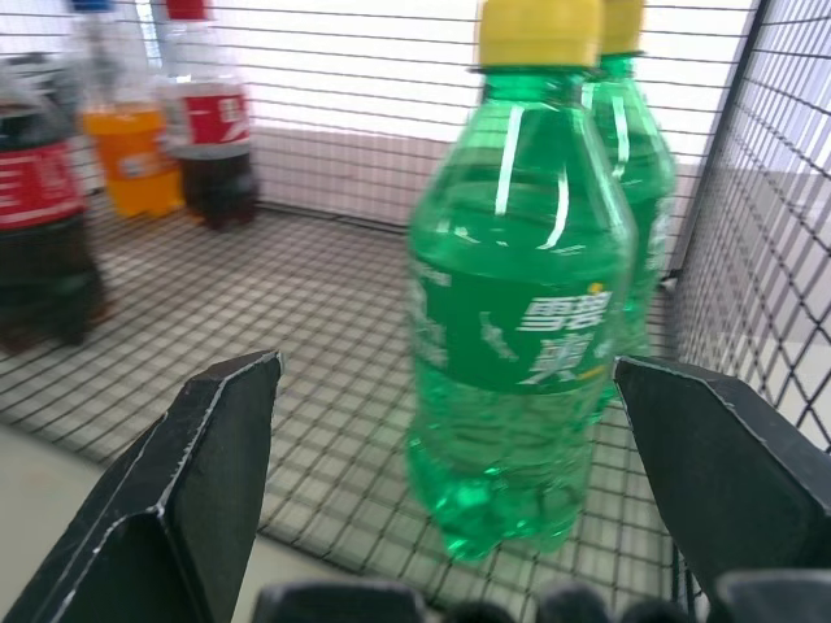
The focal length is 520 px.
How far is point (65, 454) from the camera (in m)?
0.212
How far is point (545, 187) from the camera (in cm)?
12.0
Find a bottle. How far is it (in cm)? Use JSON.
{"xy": [521, 299], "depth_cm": 12.2}
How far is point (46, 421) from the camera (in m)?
0.228
